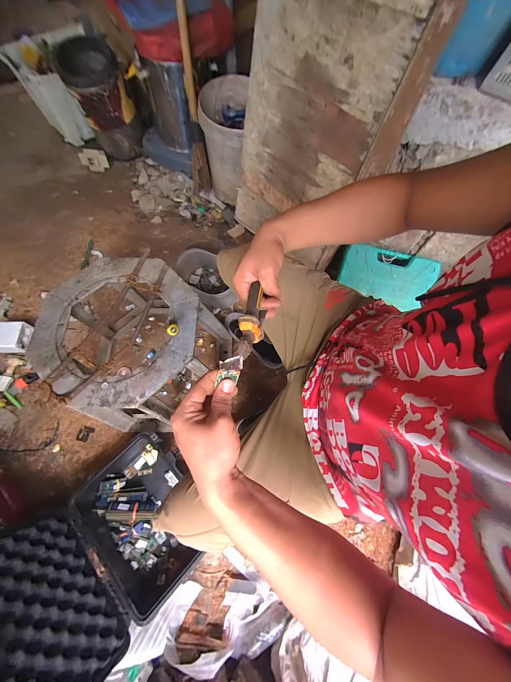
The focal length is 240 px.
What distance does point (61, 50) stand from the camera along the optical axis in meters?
1.062

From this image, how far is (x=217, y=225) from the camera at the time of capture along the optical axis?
1.189 m

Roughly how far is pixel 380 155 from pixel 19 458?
4.852 feet

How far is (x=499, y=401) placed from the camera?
16.4 cm

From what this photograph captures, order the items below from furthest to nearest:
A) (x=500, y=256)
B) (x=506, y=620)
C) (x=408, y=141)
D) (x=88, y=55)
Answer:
(x=88, y=55) > (x=408, y=141) > (x=500, y=256) > (x=506, y=620)

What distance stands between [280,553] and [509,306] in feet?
0.922

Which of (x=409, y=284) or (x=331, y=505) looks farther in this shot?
(x=409, y=284)

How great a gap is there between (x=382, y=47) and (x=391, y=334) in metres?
0.674

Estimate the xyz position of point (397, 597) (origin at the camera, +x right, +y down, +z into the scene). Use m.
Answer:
(0.138, 0.250, 0.236)

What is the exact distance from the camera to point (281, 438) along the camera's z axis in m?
0.417

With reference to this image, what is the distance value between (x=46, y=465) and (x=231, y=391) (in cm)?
91.9

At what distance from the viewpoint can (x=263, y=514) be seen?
249 millimetres

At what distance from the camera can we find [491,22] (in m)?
0.507

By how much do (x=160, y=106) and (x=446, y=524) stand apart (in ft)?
5.781

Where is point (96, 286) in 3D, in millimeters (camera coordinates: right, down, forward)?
(-426, -145, 646)

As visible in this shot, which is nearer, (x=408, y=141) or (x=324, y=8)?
(x=324, y=8)

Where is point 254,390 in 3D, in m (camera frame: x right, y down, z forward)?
(-0.004, 0.185, 0.903)

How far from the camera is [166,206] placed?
4.043ft

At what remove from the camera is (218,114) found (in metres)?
1.062

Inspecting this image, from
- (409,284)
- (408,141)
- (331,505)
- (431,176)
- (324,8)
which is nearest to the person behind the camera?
(431,176)

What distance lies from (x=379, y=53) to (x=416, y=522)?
2.797ft

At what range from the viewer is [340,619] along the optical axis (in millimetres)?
213
